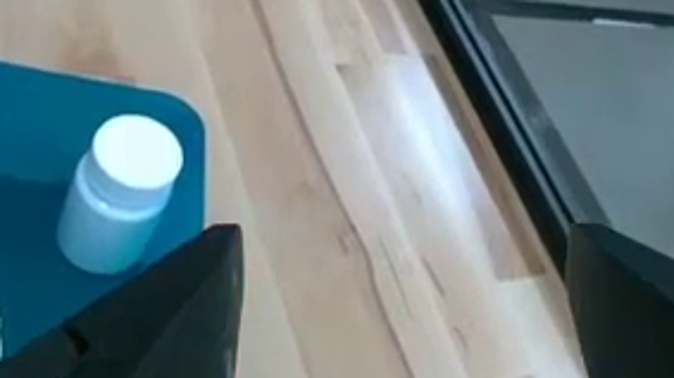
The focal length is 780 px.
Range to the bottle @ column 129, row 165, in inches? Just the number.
11.8
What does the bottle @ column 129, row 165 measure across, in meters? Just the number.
0.038
